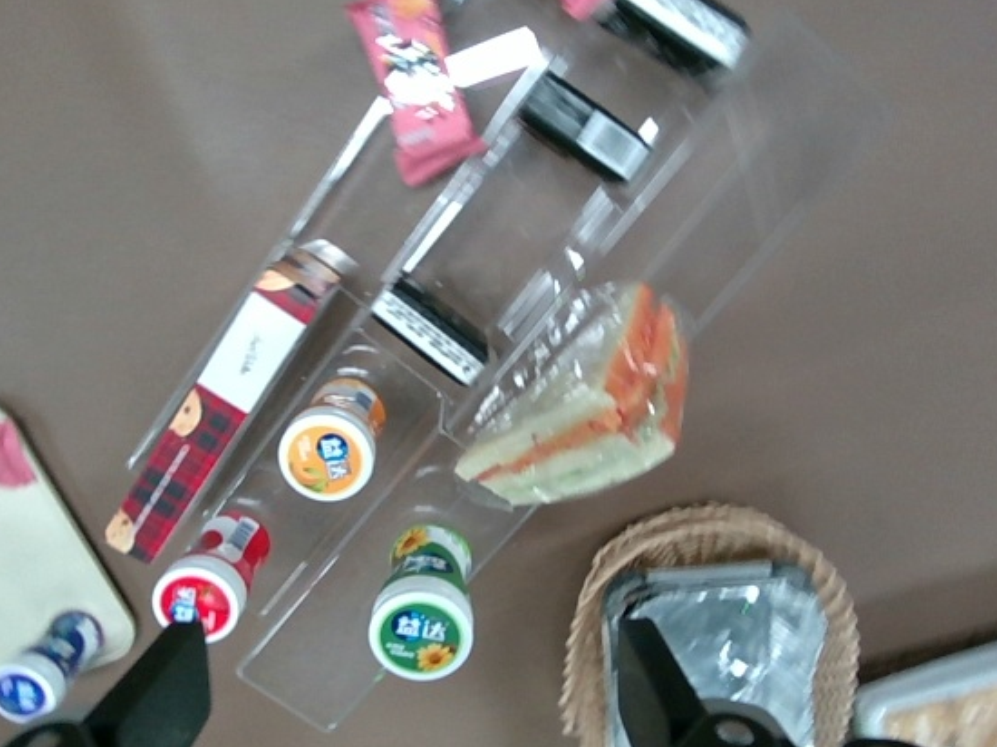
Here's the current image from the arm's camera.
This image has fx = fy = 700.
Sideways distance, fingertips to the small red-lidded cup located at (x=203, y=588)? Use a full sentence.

Relative to the jaws, the side-to-side position of the small red-lidded cup located at (x=203, y=588) is 15.2 cm left.

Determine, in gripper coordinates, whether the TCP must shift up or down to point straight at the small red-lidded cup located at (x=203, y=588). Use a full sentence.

For pointing at the small red-lidded cup located at (x=203, y=588), the required vertical shift in the gripper's frame is down.

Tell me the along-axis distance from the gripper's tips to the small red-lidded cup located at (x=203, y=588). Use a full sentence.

Projected onto the approach axis, the distance from the fingertips to the small red-lidded cup located at (x=203, y=588) comes to 26.5 cm.

